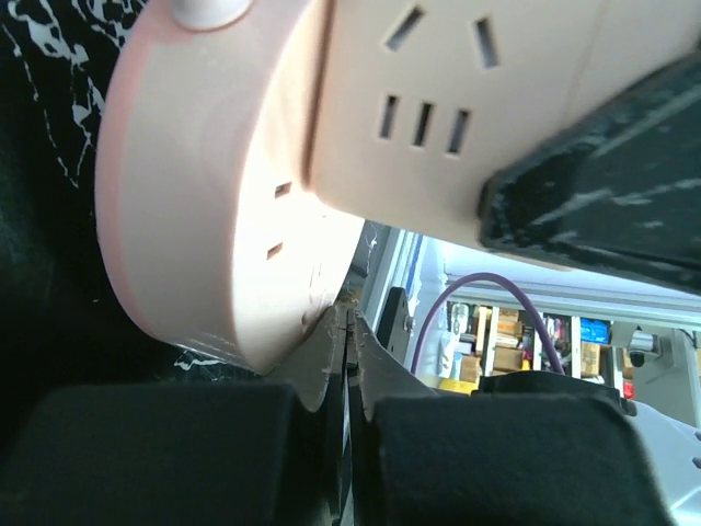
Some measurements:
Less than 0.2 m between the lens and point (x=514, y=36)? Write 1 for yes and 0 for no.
1

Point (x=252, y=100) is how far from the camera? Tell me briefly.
I'd say 0.065 m.

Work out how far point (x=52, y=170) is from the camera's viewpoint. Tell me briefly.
Depth: 0.081 m.

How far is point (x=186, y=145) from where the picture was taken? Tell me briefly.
Somewhere near 0.067 m.

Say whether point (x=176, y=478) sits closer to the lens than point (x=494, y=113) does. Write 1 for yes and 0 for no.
1

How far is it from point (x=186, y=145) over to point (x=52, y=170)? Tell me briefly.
About 0.034 m apart.

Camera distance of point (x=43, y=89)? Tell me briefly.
0.078 m.

